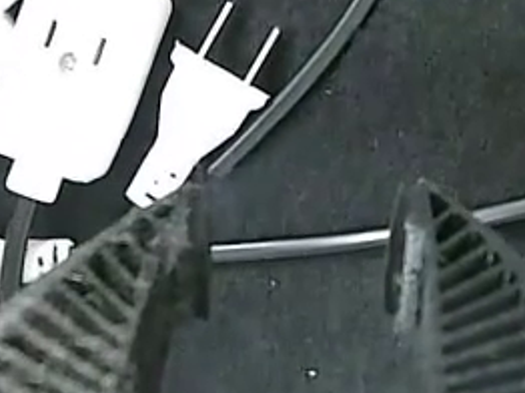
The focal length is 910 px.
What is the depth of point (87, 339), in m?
0.100
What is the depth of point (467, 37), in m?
0.212
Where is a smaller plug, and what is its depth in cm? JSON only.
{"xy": [207, 105], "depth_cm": 20.8}
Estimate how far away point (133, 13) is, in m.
0.205
